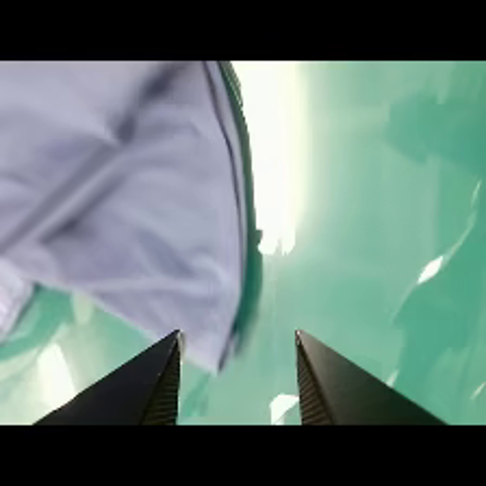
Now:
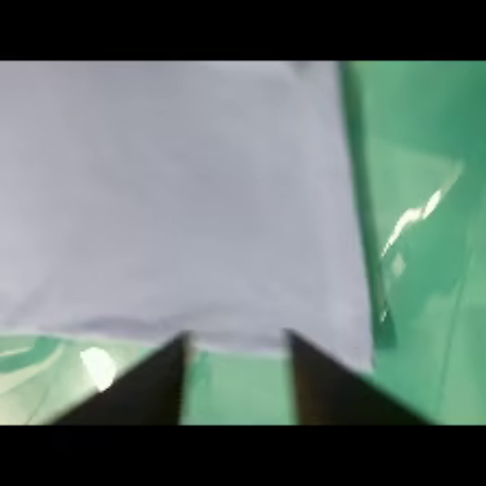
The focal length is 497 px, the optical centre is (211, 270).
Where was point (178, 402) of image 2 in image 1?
on the gripper
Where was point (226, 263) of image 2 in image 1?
hidden
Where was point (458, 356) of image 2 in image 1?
out of view
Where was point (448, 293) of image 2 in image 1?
out of view
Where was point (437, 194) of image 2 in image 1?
out of view
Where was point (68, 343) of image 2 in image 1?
hidden
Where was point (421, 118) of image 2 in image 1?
out of view
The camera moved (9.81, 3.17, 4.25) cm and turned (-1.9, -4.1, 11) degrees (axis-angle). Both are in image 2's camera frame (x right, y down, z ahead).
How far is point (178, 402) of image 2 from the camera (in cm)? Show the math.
Match in image 1: it moves with the camera, so can't triangulate
Depth ~ 14.7 cm
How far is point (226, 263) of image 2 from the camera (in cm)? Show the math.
Match in image 1: hidden, so can't triangulate
Depth ~ 29.5 cm
